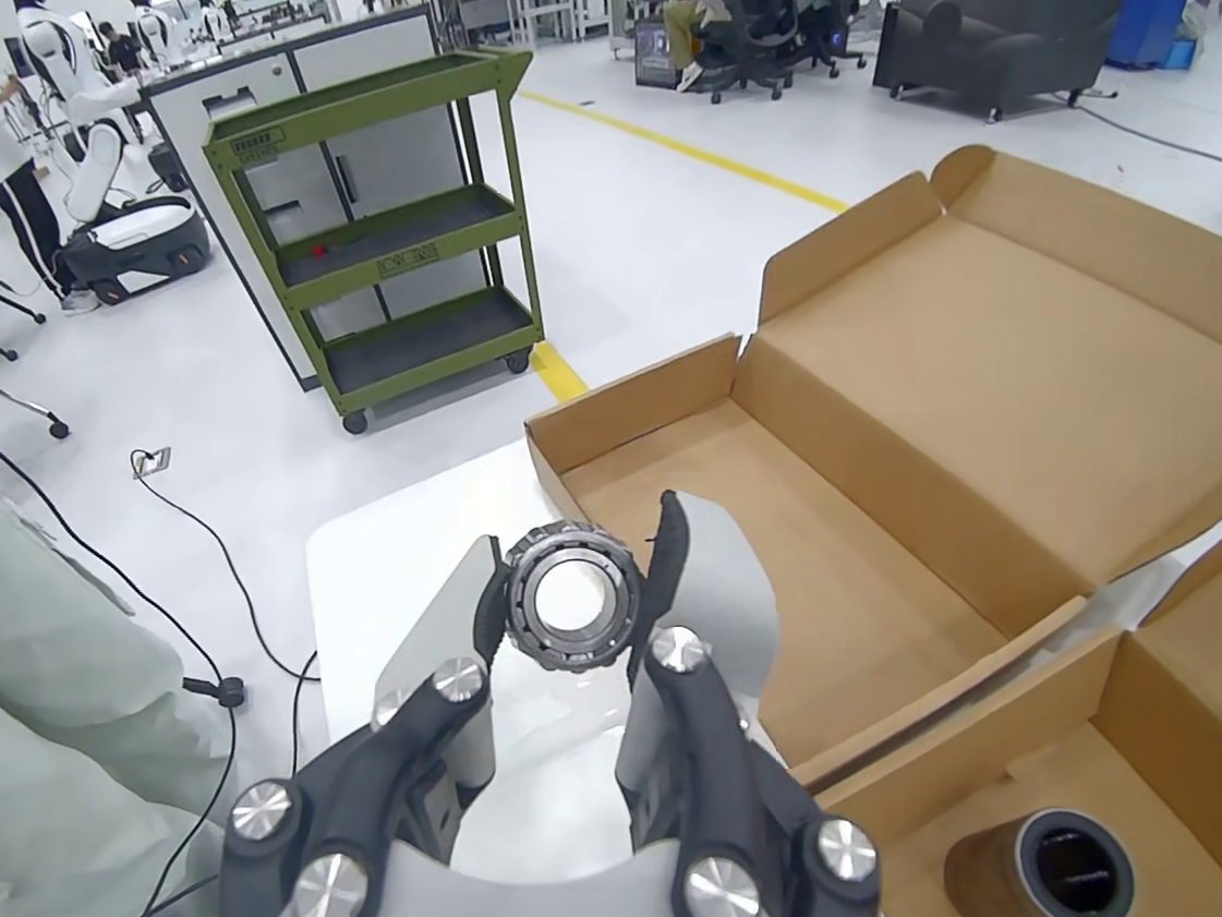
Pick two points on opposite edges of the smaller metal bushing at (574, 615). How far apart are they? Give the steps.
Real size: about 3.3 cm
Edge pixels: (571, 522), (576, 670)
Size in pixels = sqrt((576 - 571)^2 + (670 - 522)^2) = 148 px
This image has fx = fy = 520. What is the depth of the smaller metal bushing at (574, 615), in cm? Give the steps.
Distance = focal length * real size / size in pixels = 520 * 3.3 / 148 = 11.6 cm
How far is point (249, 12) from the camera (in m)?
3.857
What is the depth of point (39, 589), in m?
0.470
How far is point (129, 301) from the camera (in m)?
2.563
